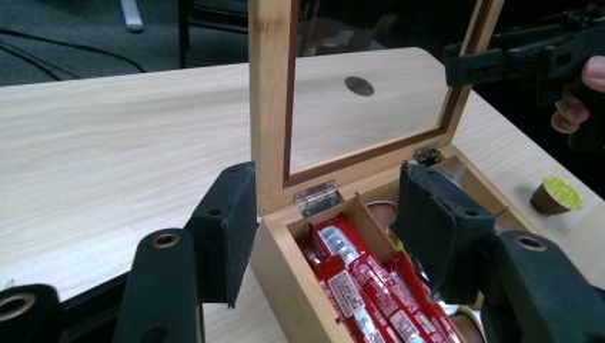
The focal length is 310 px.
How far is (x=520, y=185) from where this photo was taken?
43.7 centimetres

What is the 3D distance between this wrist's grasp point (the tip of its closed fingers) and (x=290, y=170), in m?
0.105

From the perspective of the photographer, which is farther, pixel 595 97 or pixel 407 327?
pixel 595 97

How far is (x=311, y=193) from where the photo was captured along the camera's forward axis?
0.232 metres

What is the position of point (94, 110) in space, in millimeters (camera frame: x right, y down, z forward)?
(-216, -63, 320)

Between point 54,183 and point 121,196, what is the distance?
2.13 inches

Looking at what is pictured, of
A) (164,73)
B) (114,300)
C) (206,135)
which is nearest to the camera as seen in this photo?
(114,300)

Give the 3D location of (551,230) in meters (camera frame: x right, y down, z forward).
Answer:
(0.320, 0.076, 0.394)

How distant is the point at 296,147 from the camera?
8.51 inches

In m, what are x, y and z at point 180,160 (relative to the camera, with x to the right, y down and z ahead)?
(-0.123, -0.011, 0.311)

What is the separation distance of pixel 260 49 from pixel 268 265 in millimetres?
147

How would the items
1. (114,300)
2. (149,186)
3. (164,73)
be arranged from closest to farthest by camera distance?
(114,300), (149,186), (164,73)

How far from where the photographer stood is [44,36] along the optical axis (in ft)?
4.110

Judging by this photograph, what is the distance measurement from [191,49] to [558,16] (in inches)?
58.45

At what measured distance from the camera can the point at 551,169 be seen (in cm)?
48.4

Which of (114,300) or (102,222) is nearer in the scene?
(114,300)

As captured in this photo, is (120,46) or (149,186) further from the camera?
(120,46)

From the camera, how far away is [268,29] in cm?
15.0

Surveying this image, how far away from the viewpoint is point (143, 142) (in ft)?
1.024

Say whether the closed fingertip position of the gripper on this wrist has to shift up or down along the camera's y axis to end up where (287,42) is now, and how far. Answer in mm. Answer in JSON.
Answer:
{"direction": "up", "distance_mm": 74}

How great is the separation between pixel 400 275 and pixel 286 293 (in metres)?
0.080

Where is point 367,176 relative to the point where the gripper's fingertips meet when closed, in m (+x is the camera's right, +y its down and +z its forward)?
(0.045, -0.003, 0.148)

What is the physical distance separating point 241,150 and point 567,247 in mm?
414

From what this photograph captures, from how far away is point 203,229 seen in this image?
7.3cm

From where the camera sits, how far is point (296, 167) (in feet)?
0.724

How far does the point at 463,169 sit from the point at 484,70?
0.101 metres

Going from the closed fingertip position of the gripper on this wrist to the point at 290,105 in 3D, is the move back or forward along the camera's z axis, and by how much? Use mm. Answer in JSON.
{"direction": "forward", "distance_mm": 66}
